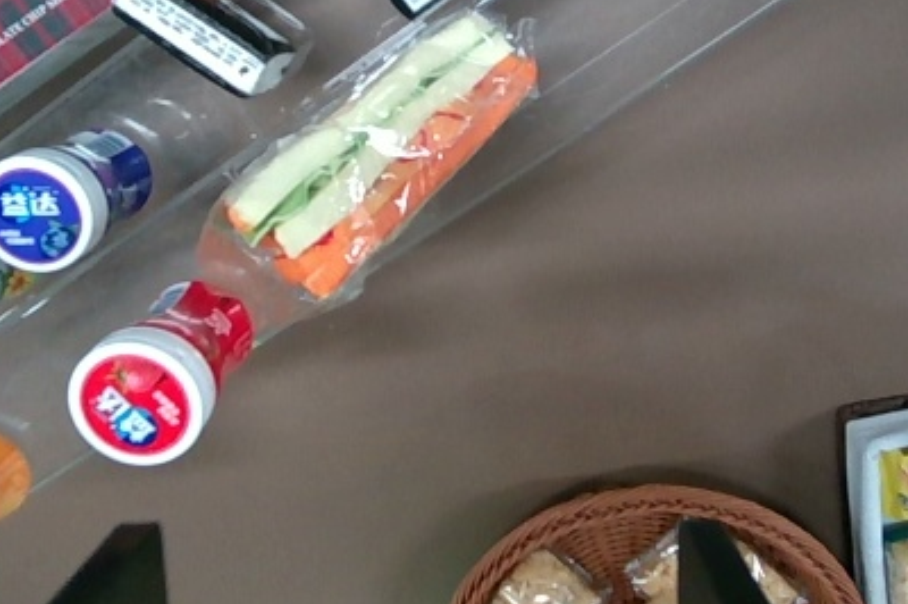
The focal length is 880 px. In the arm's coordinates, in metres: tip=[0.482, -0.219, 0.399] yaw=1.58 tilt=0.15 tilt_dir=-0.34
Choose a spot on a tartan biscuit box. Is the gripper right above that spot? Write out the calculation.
Tartan biscuit box: at (44, 10)
Going straight down, the gripper lands at: (503, 142)
Error right in the image ≈ -0.218 m
Error up in the image ≈ 0.089 m
Image right, in the arm's axes = (cos(yaw), sin(yaw)) = (cos(1.58), sin(1.58)) = (-0.009, 1.000)
Image up, in the arm's axes = (-sin(yaw), cos(yaw)) = (-1.000, -0.009)
Move = error right · image right + error up · image up = -0.218 · (-0.009, 1.000) + 0.089 · (-1.000, -0.009) = (-0.087, -0.219) m
Target = tip + move = (0.482, -0.219) + (-0.087, -0.219) = (0.395, -0.438) m
Length of the move = √((-0.087)² + (-0.219)²) = 0.236 m
Lined up (within 0.02 m)? 0.236 ≥ 0.02, so no
